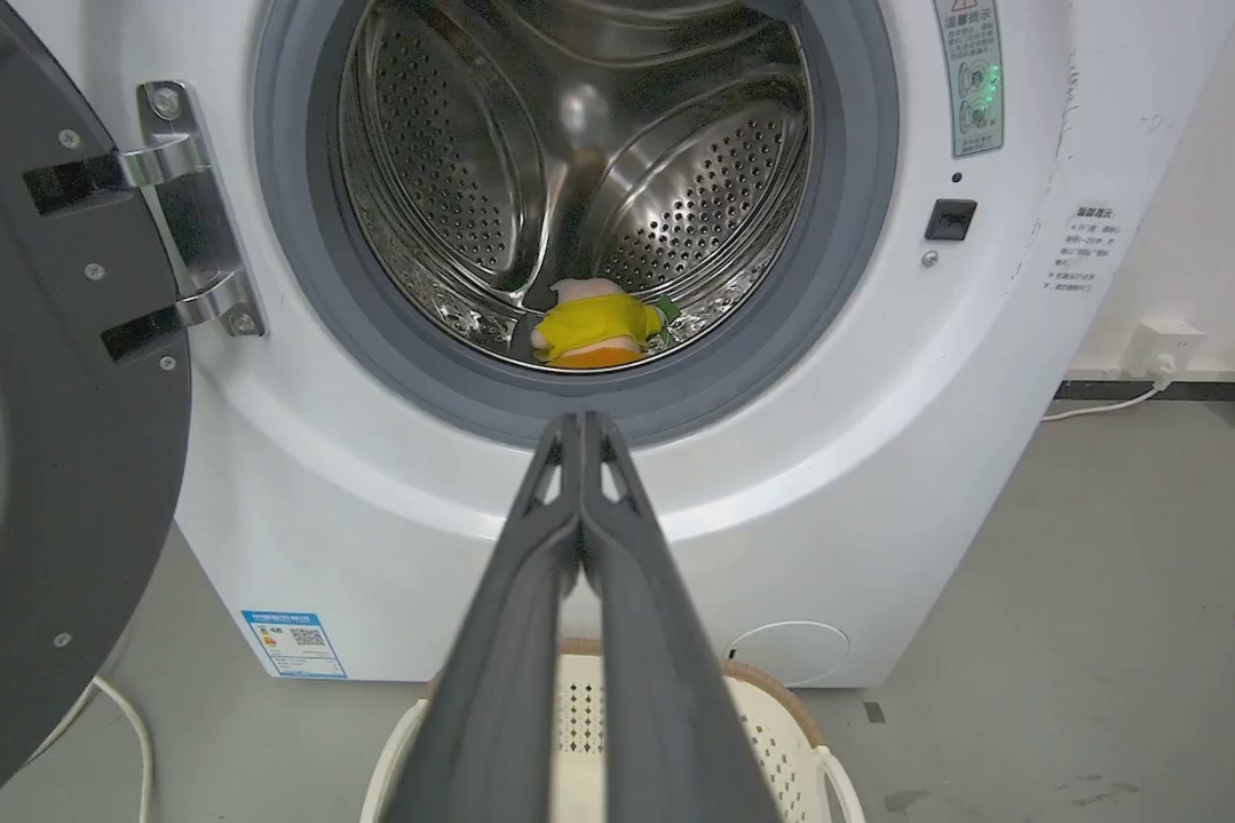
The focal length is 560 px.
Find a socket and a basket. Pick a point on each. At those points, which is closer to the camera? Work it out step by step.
Socket: pixel (1165, 339), depth: about 88.2 cm
Basket: pixel (799, 765), depth: about 39.8 cm
Comparison: 39.8 < 88.2
Closer to the camera: basket
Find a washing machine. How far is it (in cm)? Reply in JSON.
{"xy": [239, 210], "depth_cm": 30.7}
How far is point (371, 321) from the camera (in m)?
0.346
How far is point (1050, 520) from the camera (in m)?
0.756
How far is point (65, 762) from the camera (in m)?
0.510
